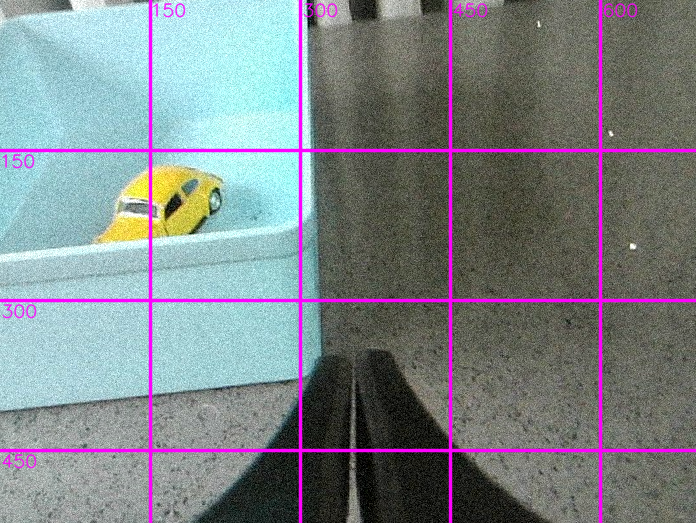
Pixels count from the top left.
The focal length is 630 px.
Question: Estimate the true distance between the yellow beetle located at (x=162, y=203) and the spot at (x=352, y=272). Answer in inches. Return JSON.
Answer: {"value_in": 4.9}

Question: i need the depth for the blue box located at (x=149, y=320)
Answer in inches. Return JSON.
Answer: {"value_in": 11.3}

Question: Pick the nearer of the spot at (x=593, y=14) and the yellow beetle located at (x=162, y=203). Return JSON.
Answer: {"value": "yellow beetle located at (x=162, y=203)"}

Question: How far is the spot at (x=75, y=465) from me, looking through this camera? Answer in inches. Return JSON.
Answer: {"value_in": 12.0}

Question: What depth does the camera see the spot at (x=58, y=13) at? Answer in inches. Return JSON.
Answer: {"value_in": 19.6}

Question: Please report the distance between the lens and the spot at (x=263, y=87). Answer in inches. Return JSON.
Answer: {"value_in": 21.4}

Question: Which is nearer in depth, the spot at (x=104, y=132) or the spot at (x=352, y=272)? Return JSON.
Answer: {"value": "spot at (x=352, y=272)"}

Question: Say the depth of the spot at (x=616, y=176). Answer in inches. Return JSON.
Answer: {"value_in": 17.2}

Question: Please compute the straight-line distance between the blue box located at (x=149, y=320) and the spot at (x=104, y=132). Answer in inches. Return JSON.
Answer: {"value_in": 12.8}

